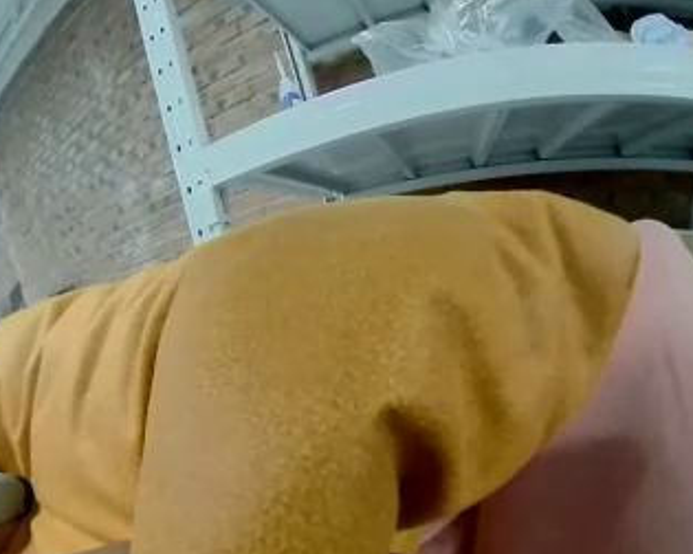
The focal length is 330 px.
**What's farther from the viewpoint: the spot at pixel <71, 267> or the spot at pixel <287, 504>? Reply in plain English.**
Seen from the camera, of the spot at pixel <71, 267> and the spot at pixel <287, 504> the further one is the spot at pixel <71, 267>.

**I'd like to know which is nearer the camera: the spot at pixel <216, 506> or the spot at pixel <67, 218>. Reply in plain English.**
Depth-wise, of the spot at pixel <216, 506> and the spot at pixel <67, 218>, the nearer is the spot at pixel <216, 506>.

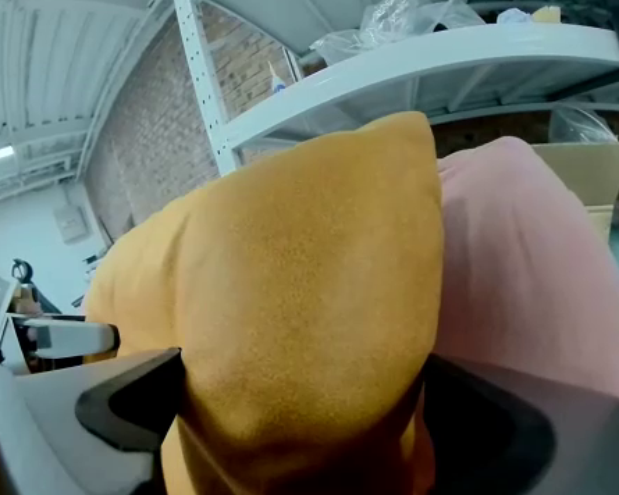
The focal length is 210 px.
**What's farther from the viewpoint: the spot at pixel <317, 106> or the spot at pixel <207, 170>? Reply in plain English.**
Seen from the camera, of the spot at pixel <317, 106> and the spot at pixel <207, 170> the further one is the spot at pixel <207, 170>.

**I'd like to know which is nearer the camera: the spot at pixel <139, 139> or the spot at pixel <429, 78>. Reply in plain English.**
Depth-wise, of the spot at pixel <139, 139> and the spot at pixel <429, 78>, the nearer is the spot at pixel <429, 78>.

